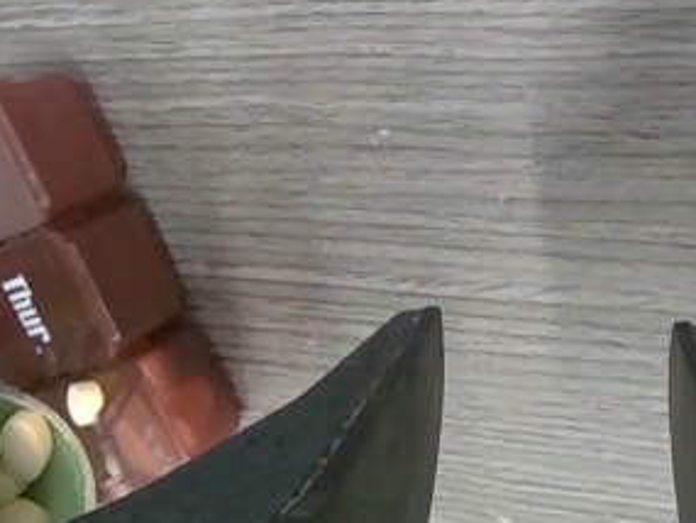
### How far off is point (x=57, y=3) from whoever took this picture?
About 0.225 meters.

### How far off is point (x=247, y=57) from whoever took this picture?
About 0.206 meters.

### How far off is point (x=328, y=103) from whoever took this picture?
About 0.200 meters.

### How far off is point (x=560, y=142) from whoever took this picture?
About 0.179 meters.

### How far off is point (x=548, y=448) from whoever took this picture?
About 0.202 meters.

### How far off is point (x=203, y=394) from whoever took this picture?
About 0.230 meters.

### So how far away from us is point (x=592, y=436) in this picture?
The camera is 0.196 meters from point (x=592, y=436).

